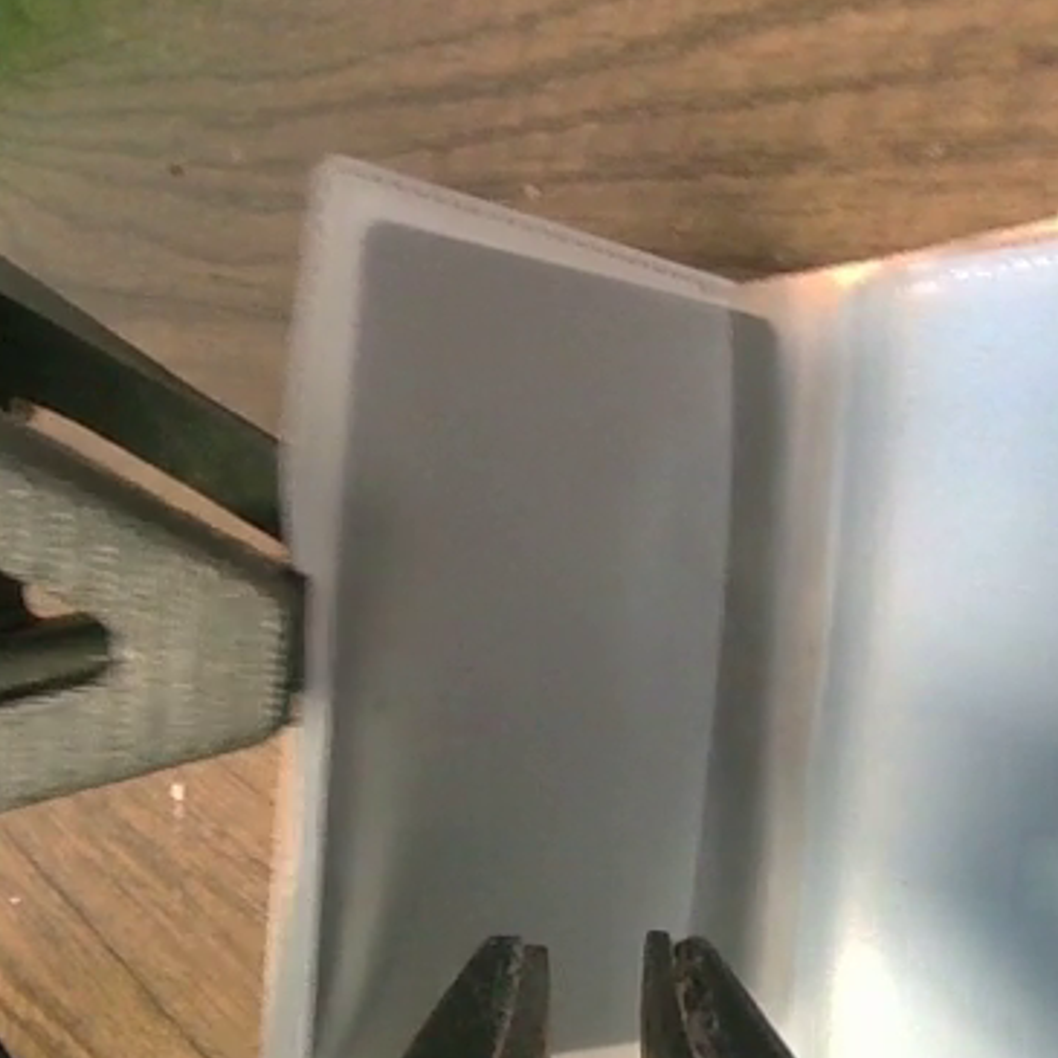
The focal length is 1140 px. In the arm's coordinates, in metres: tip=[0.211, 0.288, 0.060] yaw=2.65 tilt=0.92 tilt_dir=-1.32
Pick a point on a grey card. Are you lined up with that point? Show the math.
Grey card: at (529, 630)
Going straight down, the gripper lands at: (856, 957)
Gap right in the picture ~ -0.016 m
Gap up in the picture ~ 0.034 m
Picture right, in the arm's axes = (cos(yaw), sin(yaw)) = (cos(2.65), sin(2.65)) = (-0.882, 0.472)
Picture up, in the arm's axes = (-sin(yaw), cos(yaw)) = (-0.472, -0.882)
Move = gap right * picture right + gap up * picture up = -0.016 * (-0.882, 0.472) + 0.034 * (-0.472, -0.882) = (-0.002, -0.038) m
New position = tip + move = (0.211, 0.288) + (-0.002, -0.038) = (0.209, 0.250) m
Distance to move = sqrt((-0.002)**2 + (-0.038)**2) = 0.038 m
Lined up (within 0.02 m)? 0.038 >= 0.02, so no
